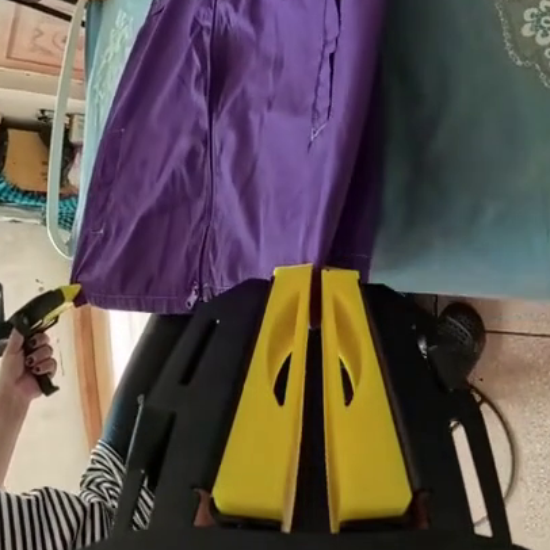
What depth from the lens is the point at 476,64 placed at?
229mm

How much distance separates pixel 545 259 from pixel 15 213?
9.315 feet

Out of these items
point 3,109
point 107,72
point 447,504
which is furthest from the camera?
point 3,109

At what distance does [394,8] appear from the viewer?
0.277 meters

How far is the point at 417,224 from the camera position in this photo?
27.9cm

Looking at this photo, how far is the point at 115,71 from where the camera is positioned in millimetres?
888

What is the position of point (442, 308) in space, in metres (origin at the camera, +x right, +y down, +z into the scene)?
(0.360, 0.072, 0.765)

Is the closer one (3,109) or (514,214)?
(514,214)

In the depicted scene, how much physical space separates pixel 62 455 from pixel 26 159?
2497mm

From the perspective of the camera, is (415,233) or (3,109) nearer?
(415,233)

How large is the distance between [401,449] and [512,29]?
292 millimetres

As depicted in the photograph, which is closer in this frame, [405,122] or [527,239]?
[527,239]

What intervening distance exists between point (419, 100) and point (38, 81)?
239.9 centimetres

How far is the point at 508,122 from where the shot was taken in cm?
21.4

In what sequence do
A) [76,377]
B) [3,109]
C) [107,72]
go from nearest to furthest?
[107,72] < [3,109] < [76,377]

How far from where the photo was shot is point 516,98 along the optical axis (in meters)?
0.208

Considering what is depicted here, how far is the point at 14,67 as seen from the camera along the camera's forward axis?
5.526 feet

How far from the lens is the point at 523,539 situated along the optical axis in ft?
2.165

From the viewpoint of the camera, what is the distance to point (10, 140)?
206.5 cm

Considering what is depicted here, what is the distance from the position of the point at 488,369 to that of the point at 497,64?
73.3 cm

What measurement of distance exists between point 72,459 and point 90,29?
11.137 ft

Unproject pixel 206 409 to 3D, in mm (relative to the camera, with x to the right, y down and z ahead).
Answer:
(-15, 28, 75)

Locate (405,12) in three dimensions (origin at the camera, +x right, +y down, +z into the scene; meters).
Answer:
(0.108, -0.228, 0.270)
